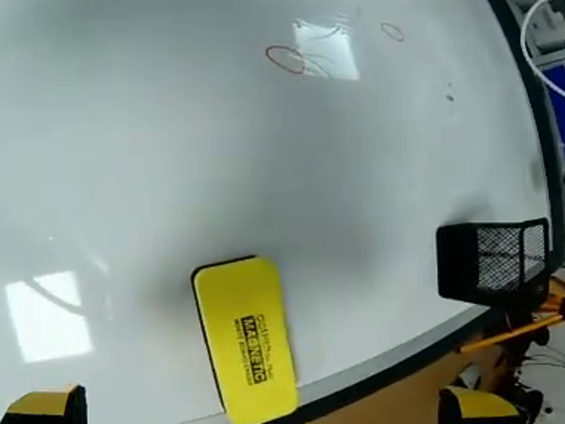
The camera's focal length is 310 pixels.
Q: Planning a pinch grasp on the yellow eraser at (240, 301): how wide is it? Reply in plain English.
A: Edge to edge, the yellow eraser at (240, 301) spans 4.9 cm.
